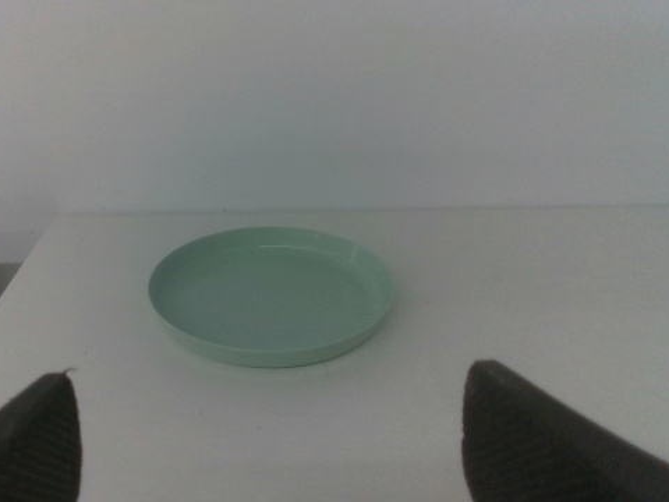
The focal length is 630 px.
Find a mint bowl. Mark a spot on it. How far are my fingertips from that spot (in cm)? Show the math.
Where the fingertips would meet: at (277, 405), depth ≈ 11.9 cm
Mint bowl: at (269, 294), depth ≈ 48.3 cm
Forward = object depth - fingertip depth = 48.3 - 11.9 = 36.4 cm
Right of the fingertips ≈ 0.5 cm
Down from the fingertips ≈ 0.3 cm
Straight-line distance = sqrt(forward^2 + right^2 + down^2) = sqrt(36.4^2 + 0.5^2 + 0.3^2) = 36.4 cm
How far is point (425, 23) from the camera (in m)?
0.553
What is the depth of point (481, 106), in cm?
58.8
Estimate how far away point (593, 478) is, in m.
0.078
